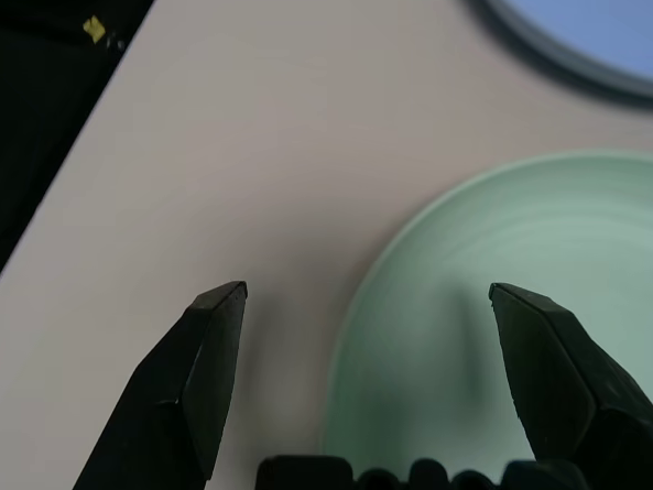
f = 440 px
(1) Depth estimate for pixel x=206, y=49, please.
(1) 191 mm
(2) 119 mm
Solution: 1
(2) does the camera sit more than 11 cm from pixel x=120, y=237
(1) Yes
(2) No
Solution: 1
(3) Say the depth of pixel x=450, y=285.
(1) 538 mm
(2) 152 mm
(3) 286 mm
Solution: 2
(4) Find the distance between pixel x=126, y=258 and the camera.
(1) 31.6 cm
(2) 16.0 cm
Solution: 2
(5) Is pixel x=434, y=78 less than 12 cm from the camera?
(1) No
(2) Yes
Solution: 1
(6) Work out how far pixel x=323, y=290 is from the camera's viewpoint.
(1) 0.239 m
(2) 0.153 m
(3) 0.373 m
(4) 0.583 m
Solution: 2
